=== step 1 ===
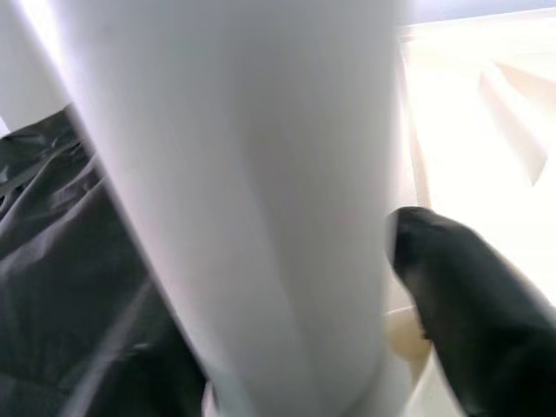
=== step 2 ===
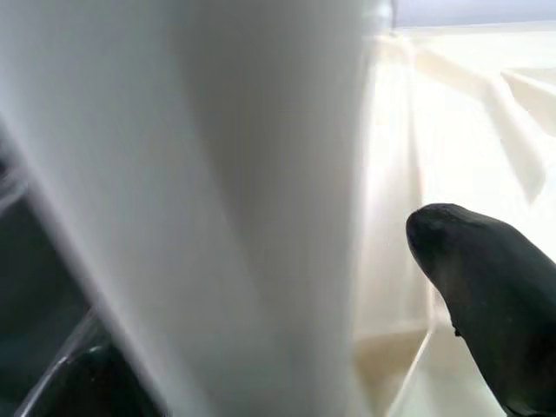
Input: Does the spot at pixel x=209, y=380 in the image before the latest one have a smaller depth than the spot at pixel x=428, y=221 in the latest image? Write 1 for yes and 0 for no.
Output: 1
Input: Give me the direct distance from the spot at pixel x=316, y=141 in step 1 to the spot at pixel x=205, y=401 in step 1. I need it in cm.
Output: 5 cm
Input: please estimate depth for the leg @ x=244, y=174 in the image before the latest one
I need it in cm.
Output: 6 cm
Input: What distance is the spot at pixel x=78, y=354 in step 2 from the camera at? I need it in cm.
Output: 7 cm
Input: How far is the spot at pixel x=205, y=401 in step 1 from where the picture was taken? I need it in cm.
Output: 6 cm
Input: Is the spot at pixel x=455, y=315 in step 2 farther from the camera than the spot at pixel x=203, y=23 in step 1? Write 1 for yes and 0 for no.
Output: 1
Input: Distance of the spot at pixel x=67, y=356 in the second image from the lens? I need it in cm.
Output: 7 cm
